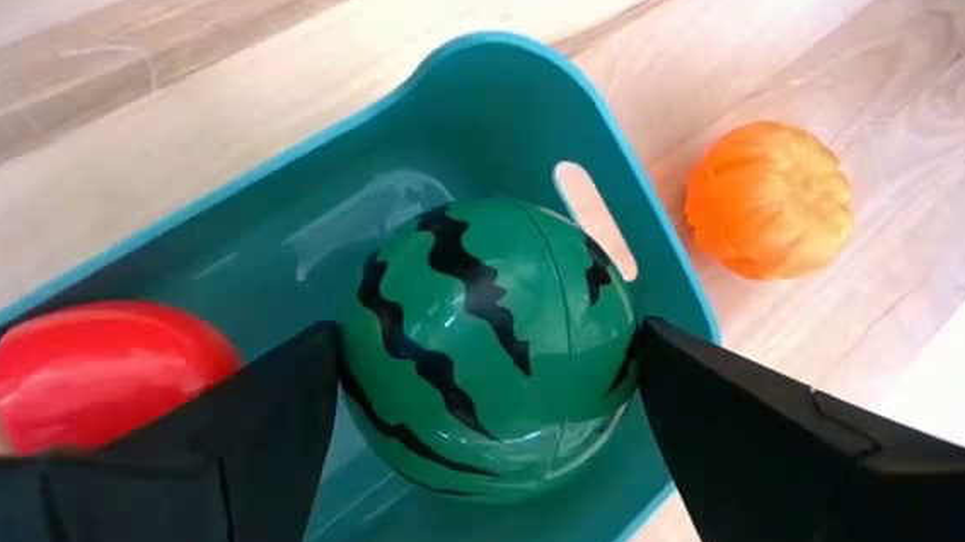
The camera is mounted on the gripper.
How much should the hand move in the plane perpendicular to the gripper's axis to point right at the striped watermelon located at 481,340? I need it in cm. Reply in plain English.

The planar move that aligns the end effector with the striped watermelon located at 481,340 is 0.3 cm to the left and 1.1 cm up.

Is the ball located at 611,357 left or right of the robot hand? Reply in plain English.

The lateral correction needed for the ball located at 611,357 is to the right.

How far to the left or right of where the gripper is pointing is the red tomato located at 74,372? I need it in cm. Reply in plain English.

The left-right offset of the red tomato located at 74,372 with respect to the end effector is 6.3 cm to the left.

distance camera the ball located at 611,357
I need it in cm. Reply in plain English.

In camera coordinates, the ball located at 611,357 has a depth of 9.3 cm.

